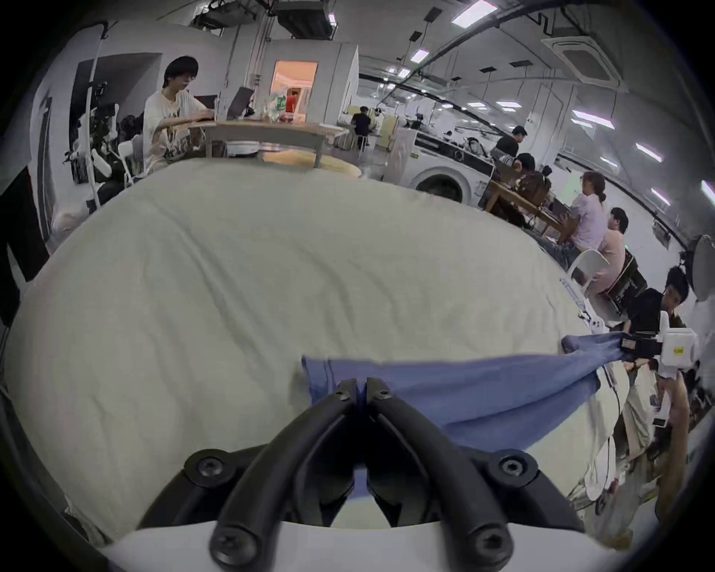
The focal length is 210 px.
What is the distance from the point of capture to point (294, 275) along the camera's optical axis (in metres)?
0.298

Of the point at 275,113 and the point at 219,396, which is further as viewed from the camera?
the point at 275,113

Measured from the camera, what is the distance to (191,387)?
15.0 centimetres

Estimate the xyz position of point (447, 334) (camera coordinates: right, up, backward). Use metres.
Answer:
(0.131, -0.070, -0.286)

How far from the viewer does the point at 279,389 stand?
0.180 metres

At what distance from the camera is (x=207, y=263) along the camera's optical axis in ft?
0.874

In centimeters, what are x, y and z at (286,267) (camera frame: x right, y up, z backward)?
(-10.7, 2.9, -30.5)

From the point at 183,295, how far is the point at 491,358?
44.3cm

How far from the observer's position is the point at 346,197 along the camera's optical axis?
0.587 metres

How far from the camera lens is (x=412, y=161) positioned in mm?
1090

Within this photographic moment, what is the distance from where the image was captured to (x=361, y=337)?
25.1cm

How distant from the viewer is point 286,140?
82.0 cm

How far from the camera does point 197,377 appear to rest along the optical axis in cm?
15.9

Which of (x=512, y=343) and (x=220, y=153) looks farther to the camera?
(x=220, y=153)

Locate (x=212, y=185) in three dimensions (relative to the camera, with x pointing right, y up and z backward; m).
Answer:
(-0.420, 0.293, -0.475)

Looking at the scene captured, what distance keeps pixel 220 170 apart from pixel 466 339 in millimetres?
885

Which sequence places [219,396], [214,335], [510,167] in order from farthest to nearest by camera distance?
[510,167] > [214,335] > [219,396]

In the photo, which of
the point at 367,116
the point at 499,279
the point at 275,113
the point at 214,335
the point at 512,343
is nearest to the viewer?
the point at 214,335

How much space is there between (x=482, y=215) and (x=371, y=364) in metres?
1.067

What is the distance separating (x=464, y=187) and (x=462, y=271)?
108.9cm

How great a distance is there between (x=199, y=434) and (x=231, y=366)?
0.078 meters

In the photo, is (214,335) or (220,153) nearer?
(214,335)

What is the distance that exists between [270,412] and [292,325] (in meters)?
0.103
